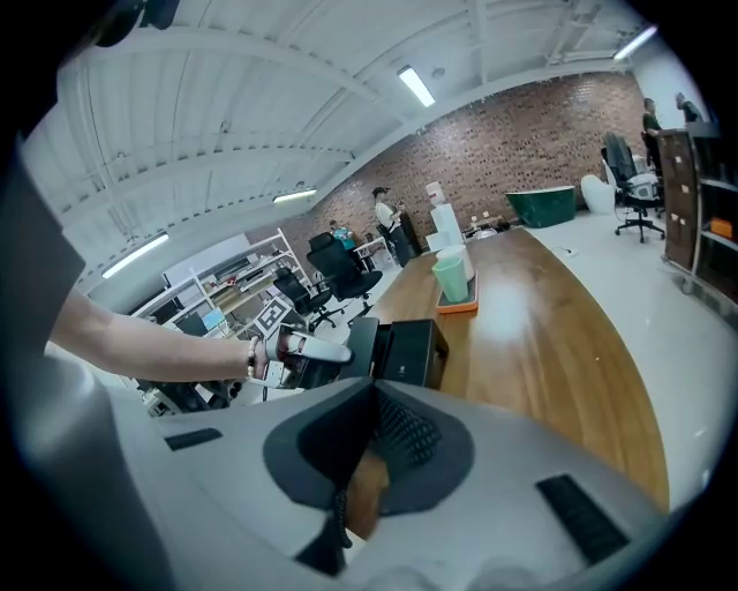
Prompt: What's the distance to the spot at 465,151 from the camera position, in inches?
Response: 87.3 inches.

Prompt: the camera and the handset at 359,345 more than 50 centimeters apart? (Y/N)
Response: N.

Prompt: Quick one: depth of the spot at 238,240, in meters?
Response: 4.090 meters.

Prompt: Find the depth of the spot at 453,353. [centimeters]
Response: 26.5 centimeters.

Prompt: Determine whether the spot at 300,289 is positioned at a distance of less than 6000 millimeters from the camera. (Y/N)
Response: Y.

